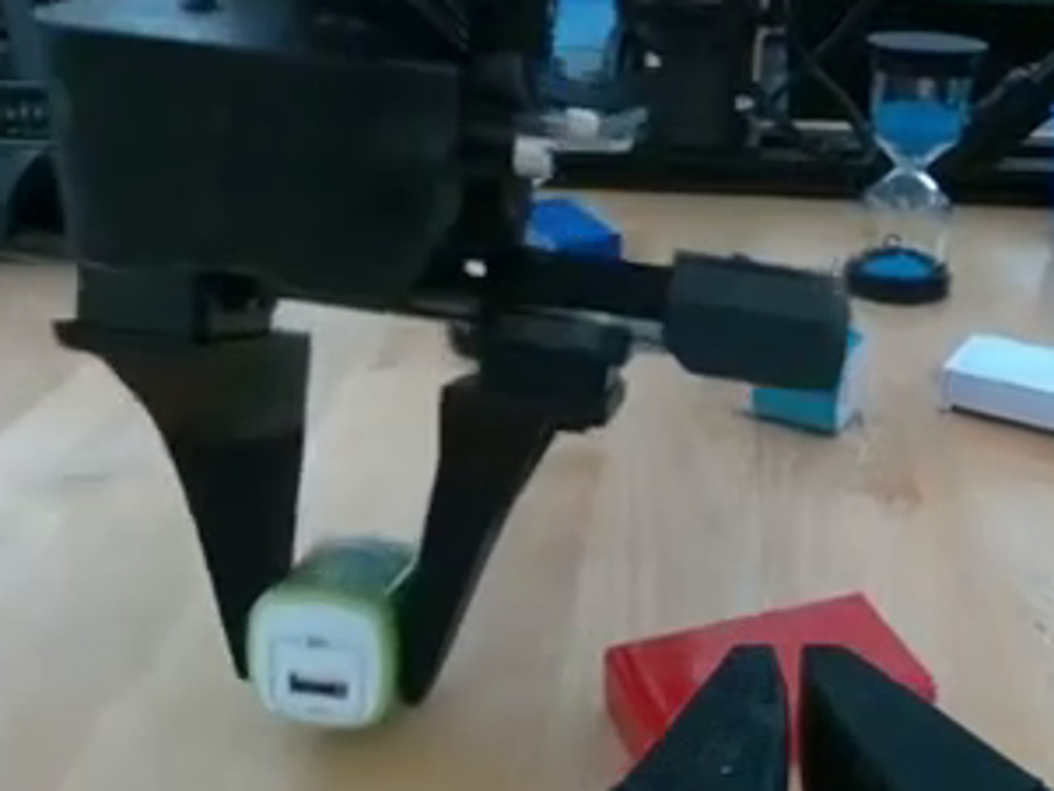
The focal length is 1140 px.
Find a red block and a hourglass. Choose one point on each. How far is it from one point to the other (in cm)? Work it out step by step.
Red block: at (660, 666), depth ~ 23.3 cm
Hourglass: at (926, 64), depth ~ 42.4 cm
Offset in the image plane ~ 21.8 cm
Depth offset = 42.4 - 23.3 = 19.1 cm
Straight-line distance = sqrt(offset in the image plane**2 + depth offset**2) = sqrt(21.8**2 + 19.1**2) = 29.0 cm
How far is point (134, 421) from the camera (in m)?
0.357
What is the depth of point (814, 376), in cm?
19.5
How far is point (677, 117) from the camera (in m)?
0.598
